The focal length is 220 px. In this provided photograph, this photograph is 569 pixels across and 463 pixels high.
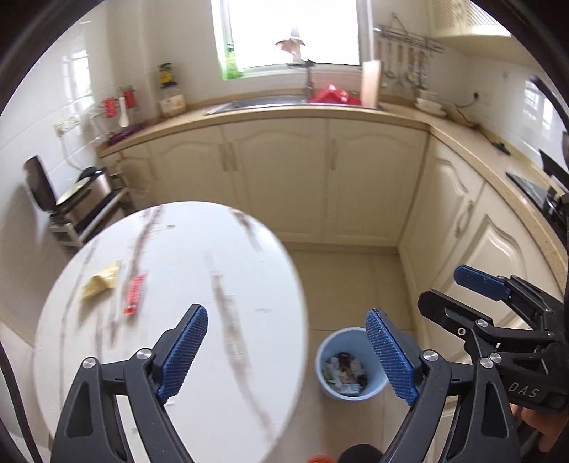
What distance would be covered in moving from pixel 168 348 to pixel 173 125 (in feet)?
3.316

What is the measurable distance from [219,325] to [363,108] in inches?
33.63

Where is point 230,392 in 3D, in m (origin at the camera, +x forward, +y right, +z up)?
(0.182, -0.050, -0.135)

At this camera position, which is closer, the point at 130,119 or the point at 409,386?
the point at 409,386

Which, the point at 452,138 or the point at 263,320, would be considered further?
the point at 452,138

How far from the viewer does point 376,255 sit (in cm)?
116.7

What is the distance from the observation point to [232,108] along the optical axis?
0.943 meters

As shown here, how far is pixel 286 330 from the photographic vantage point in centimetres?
22.8

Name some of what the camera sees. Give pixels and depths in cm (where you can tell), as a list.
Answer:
- round white table (221,271): 29.5 cm
- light blue bin (350,363): 70.5 cm
- red wrapper (135,294): 27.4 cm
- yellow wrapper (100,281): 27.3 cm
- sink (270,103)
- steel appliance (78,199)

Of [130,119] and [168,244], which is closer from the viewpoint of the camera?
[168,244]

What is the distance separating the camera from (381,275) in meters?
1.072

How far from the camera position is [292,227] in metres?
1.083

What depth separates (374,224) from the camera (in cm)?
99.4

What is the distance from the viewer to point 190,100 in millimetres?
1099

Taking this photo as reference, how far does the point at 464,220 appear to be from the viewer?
48.1 cm

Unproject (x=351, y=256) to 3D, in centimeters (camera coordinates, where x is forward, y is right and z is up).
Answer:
(116.9, 36.0, -3.2)

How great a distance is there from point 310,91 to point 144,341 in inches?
46.16

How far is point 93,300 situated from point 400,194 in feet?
3.450
